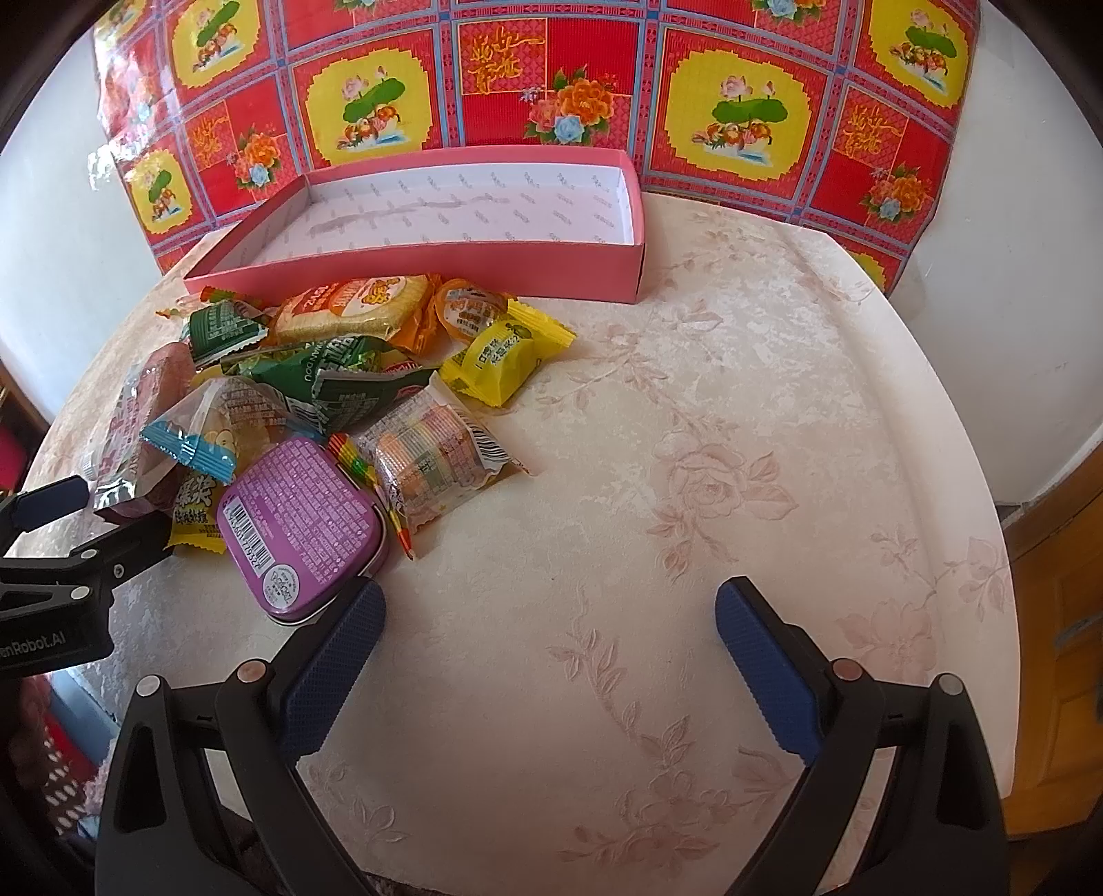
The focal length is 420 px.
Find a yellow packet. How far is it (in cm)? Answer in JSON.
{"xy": [503, 355], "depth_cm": 14.7}
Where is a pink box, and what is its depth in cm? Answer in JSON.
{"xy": [511, 219], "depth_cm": 23.9}
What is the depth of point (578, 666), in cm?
10.5
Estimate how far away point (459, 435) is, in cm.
11.9
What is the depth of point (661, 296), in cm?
19.5
